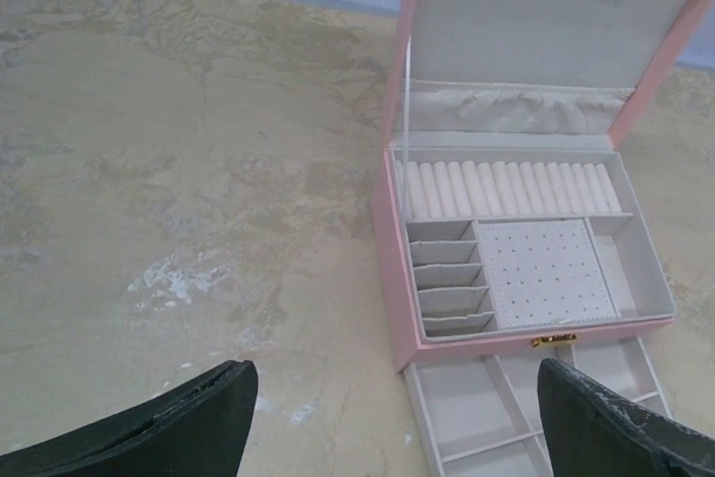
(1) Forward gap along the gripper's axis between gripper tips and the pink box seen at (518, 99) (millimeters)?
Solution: 317mm
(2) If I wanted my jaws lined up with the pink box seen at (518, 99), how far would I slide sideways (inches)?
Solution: Right by 3.5in
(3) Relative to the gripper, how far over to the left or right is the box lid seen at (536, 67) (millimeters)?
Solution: Right by 100mm
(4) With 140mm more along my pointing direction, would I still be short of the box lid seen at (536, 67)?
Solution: Yep
